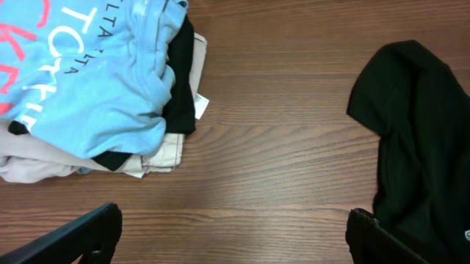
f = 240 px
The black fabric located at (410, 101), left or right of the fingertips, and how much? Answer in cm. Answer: Looks like 28.3 cm to the right.
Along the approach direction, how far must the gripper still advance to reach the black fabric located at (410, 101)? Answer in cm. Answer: It's 29.6 cm.
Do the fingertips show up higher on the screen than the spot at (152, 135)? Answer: No.
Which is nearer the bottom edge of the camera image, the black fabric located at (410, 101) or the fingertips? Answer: The fingertips are closer to the bottom edge than the black fabric located at (410, 101).
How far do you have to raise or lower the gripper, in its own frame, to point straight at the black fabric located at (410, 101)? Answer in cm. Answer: The gripper should go 5.1 cm down.
